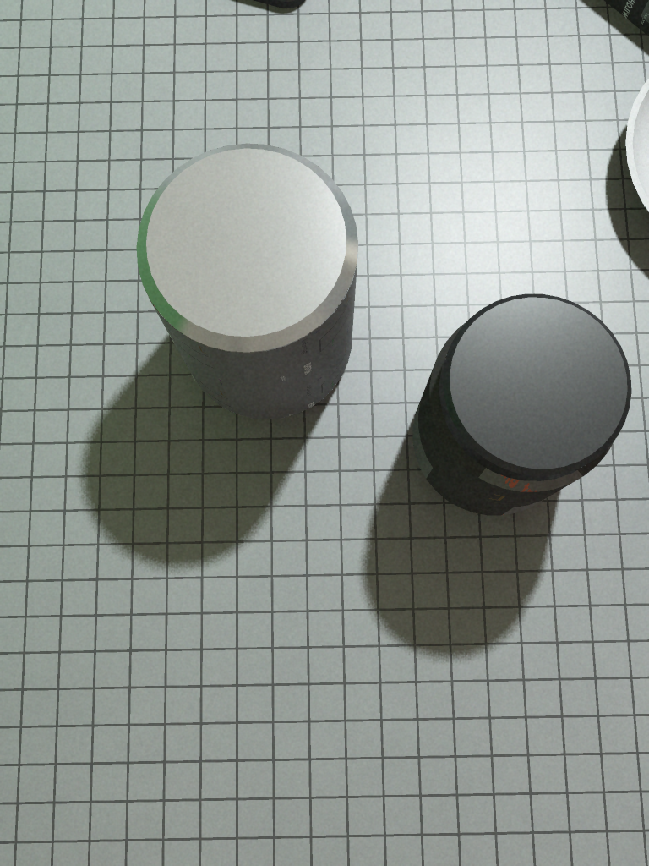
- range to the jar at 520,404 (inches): 12.2
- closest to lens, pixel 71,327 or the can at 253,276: can at 253,276
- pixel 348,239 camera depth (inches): 12.2
